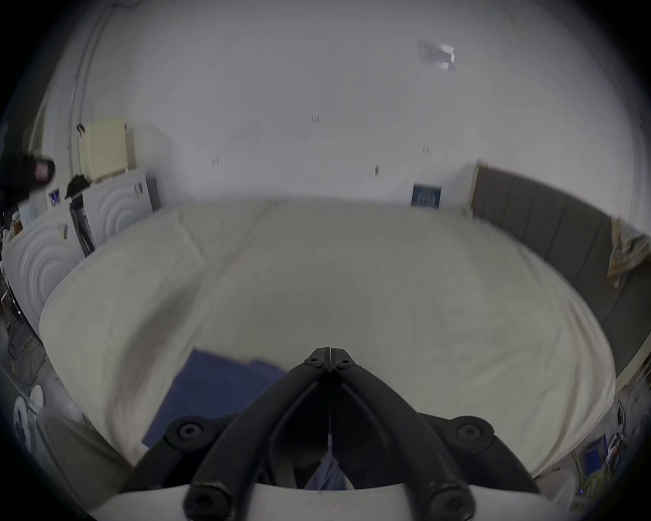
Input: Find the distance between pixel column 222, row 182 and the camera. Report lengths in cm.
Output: About 113.0 cm
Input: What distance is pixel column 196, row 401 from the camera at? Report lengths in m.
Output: About 0.189 m
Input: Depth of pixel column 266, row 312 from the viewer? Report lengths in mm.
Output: About 350 mm
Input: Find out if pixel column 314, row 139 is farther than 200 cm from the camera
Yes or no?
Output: No
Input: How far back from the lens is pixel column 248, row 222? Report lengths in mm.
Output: About 724 mm
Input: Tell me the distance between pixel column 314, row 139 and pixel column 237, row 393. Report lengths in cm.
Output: About 112.6 cm
